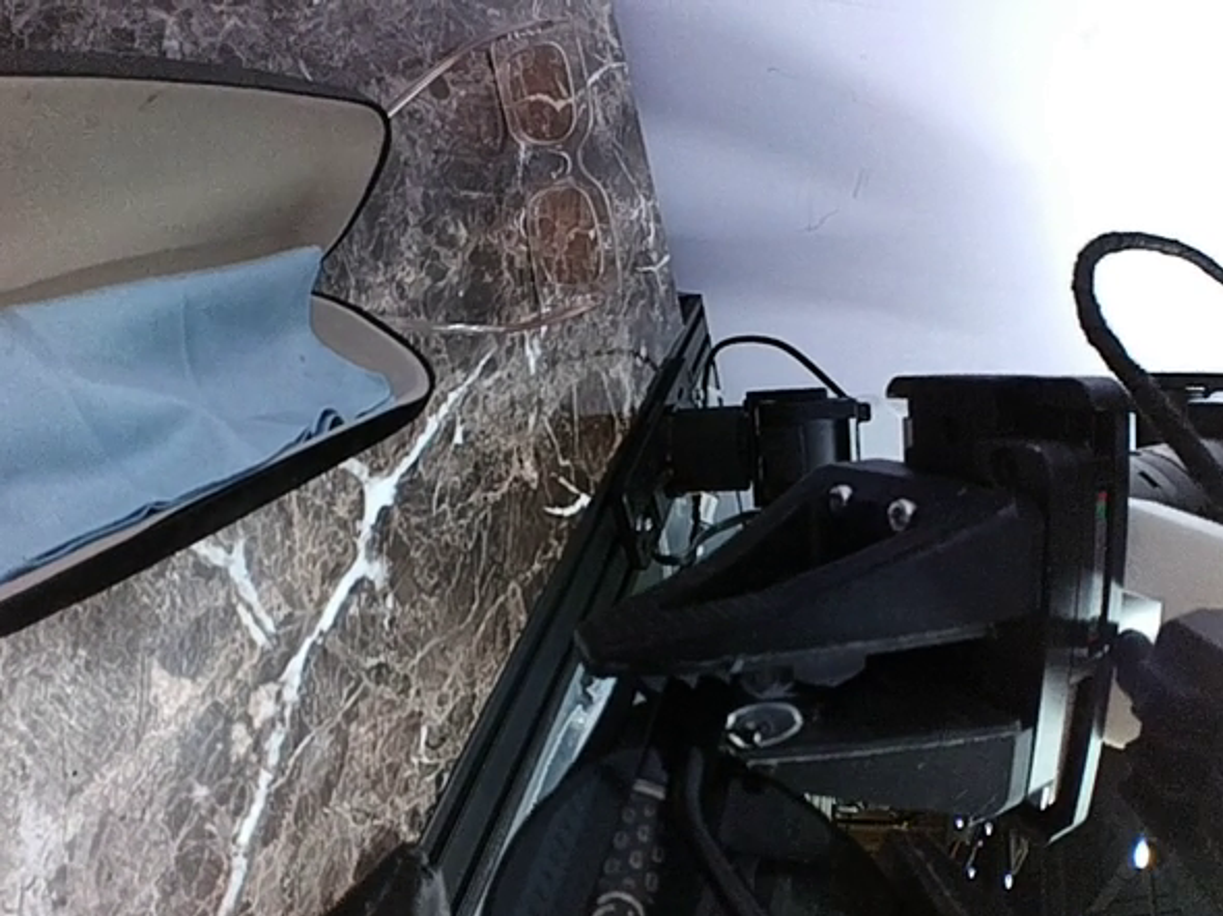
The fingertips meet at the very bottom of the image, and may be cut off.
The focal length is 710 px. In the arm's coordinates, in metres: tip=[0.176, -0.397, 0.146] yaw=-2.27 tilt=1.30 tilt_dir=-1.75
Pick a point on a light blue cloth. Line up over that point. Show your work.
Light blue cloth: at (150, 392)
Going straight down, the gripper lands at: (663, 877)
Gap right in the image: about -0.014 m
Gap up in the image: about 0.080 m
Image right, in the arm's axes = (cos(yaw), sin(yaw)) = (cos(-2.27), sin(-2.27)) = (-0.644, -0.765)
Image up, in the arm's axes = (-sin(yaw), cos(yaw)) = (0.765, -0.644)
Move = gap right * image right + gap up * image up = -0.014 * (-0.644, -0.765) + 0.080 * (0.765, -0.644) = (0.070, -0.041) m
Goal = tip + move = (0.176, -0.397) + (0.070, -0.041) = (0.246, -0.438) m
Length of the move = sqrt(0.070^2 + (-0.041)^2) = 0.081 m
Lined up to begin with (within 0.02 m)? 0.081 >= 0.02, so no
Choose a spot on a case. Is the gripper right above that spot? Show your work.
Case: at (146, 166)
Going straight down, the gripper lands at: (663, 877)
Gap right in the image: about -0.024 m
Gap up in the image: about 0.129 m
Image right, in the arm's axes = (cos(yaw), sin(yaw)) = (cos(-2.27), sin(-2.27)) = (-0.644, -0.765)
Image up, in the arm's axes = (-sin(yaw), cos(yaw)) = (0.765, -0.644)
Move = gap right * image right + gap up * image up = -0.024 * (-0.644, -0.765) + 0.129 * (0.765, -0.644) = (0.114, -0.065) m
Goal = tip + move = (0.176, -0.397) + (0.114, -0.065) = (0.290, -0.462) m
Length of the move = sqrt(0.114^2 + (-0.065)^2) = 0.131 m
Lined up (within 0.02 m)? 0.131 >= 0.02, so no
